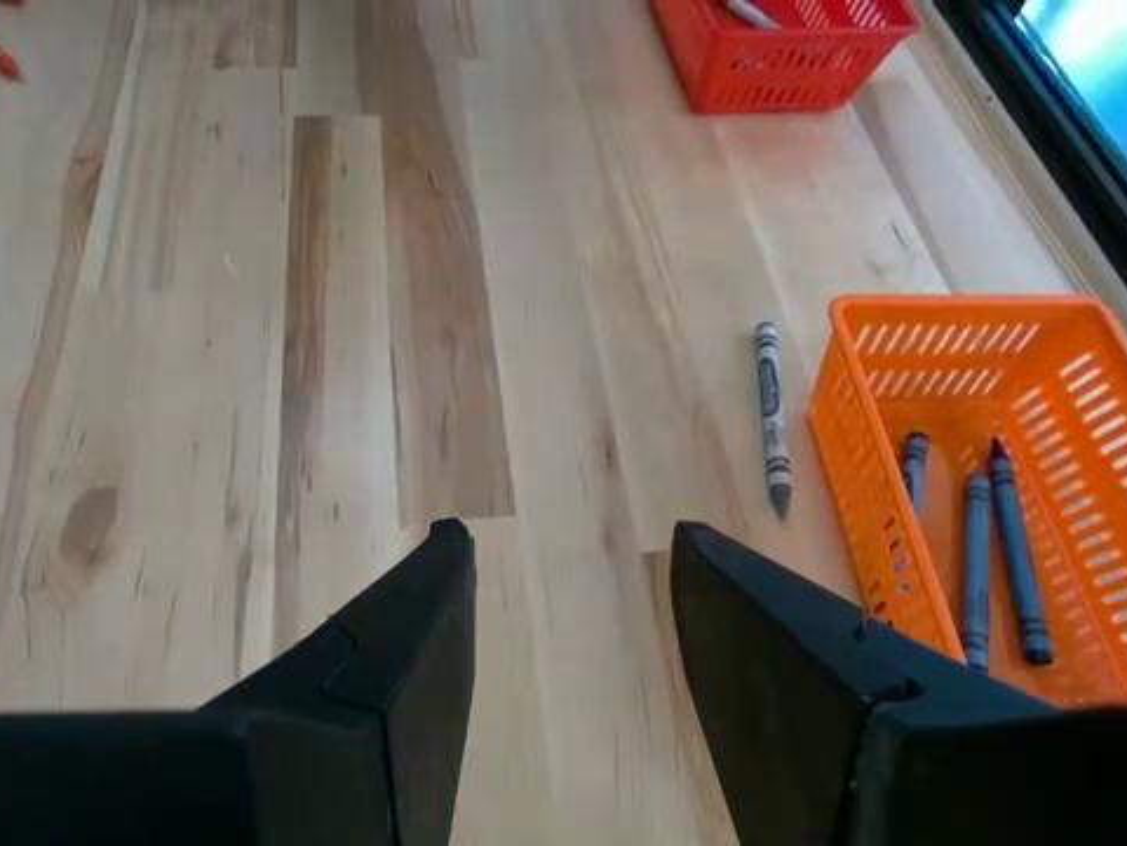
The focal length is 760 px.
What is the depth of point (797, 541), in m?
0.291
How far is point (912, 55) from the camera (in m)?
0.463
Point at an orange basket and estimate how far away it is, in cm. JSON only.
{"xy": [956, 367], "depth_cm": 30.6}
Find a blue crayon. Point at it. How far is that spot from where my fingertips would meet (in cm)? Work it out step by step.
Where the fingertips would meet: at (589, 551), depth ≈ 10.9 cm
Blue crayon: at (1003, 478), depth ≈ 30.2 cm
Forward = object depth - fingertip depth = 30.2 - 10.9 = 19.3 cm
Right of the fingertips ≈ 18.5 cm
Down from the fingertips ≈ 0.4 cm
Distance = √(forward² + right² + down²) = √(19.3² + 18.5² + 0.4²) = 26.7 cm
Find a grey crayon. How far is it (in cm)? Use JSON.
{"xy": [768, 356], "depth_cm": 32.7}
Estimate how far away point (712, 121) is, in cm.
41.5
